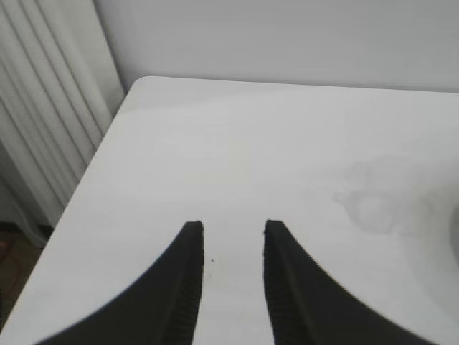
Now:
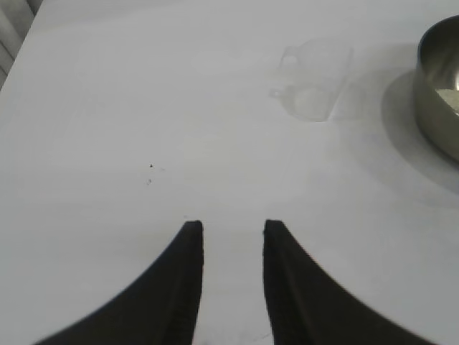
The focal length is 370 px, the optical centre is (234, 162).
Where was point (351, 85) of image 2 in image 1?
[420, 198]
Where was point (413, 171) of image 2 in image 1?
out of view
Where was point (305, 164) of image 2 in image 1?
[367, 281]
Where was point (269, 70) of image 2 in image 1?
[335, 171]
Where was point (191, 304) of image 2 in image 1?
on the gripper
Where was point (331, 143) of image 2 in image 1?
[396, 261]
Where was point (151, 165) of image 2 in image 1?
[213, 259]
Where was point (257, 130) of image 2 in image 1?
[319, 235]
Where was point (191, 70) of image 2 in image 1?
[259, 164]
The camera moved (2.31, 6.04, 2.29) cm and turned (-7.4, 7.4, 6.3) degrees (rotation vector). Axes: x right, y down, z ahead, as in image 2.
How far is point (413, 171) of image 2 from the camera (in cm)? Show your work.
Same point in image 1: out of view, so can't triangulate
Estimated depth ≈ 41.2 cm
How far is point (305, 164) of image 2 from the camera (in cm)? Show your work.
Same point in image 1: (367, 281)
Lens distortion: small
Without the rotation = (367, 281) rotated by (7.4, -7.4, -6.3) degrees = (321, 215)
Shift in y = 215 - 164 = 51 px
Pixels from centre = 215 - 162 = 53 px
Depth = (focal length × move down - pixels from centre × move ahead) / shift = (370 × 6.04 - 53 × 2.29) / 51 = (2234.8 - 121.37) / 51 = 2113.43 / 51 = 41.4 cm
